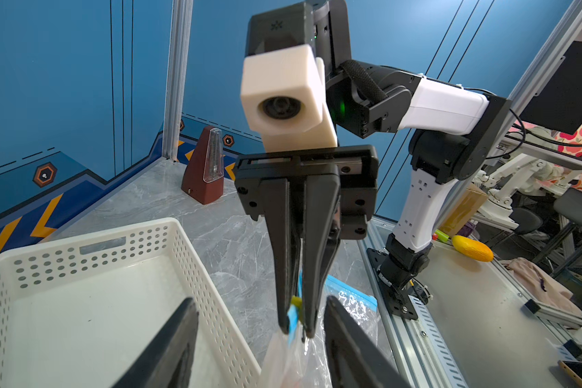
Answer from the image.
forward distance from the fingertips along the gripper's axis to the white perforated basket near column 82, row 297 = 0.194 m
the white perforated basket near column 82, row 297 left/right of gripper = left
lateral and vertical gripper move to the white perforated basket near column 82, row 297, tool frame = left 0.296 m, then down 0.248 m
